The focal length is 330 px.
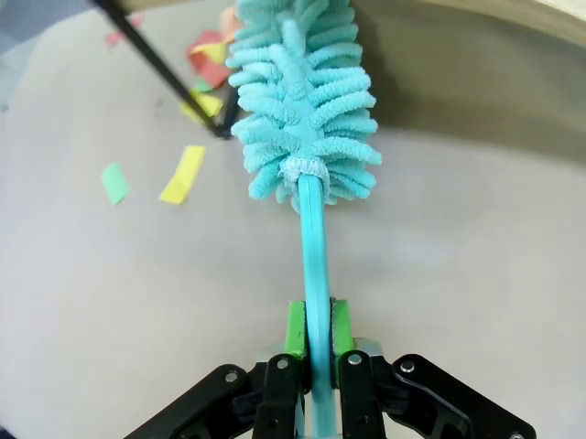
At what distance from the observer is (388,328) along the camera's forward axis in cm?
22.1

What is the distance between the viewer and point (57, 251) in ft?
0.892

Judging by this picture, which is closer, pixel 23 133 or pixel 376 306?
pixel 376 306

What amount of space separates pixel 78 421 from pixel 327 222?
1.037 ft

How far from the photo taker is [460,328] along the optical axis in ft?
0.699

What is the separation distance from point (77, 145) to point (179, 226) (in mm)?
162

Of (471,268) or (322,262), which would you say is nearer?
(322,262)

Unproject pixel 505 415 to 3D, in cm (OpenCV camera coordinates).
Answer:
(5.8, 5.3, 6.7)

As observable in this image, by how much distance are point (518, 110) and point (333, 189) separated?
20.4 cm

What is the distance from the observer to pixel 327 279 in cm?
13.0

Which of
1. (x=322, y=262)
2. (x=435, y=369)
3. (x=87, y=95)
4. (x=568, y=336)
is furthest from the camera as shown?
(x=87, y=95)

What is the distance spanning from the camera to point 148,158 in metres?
0.269

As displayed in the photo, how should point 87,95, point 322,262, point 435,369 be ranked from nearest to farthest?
point 435,369 < point 322,262 < point 87,95

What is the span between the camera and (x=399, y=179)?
235 mm

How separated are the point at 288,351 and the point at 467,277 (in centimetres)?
16.5

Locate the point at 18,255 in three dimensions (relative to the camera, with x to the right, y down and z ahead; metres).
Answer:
(-0.314, 0.035, 0.281)

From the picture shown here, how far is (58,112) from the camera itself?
0.303 m

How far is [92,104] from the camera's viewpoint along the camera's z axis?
0.964 ft

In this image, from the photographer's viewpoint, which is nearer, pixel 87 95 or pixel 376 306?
pixel 376 306

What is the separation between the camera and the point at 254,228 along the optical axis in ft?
0.806

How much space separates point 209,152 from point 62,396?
0.291 meters

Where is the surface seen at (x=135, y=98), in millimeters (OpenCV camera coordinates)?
(-158, -124, 284)

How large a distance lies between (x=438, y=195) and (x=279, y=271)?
0.129m
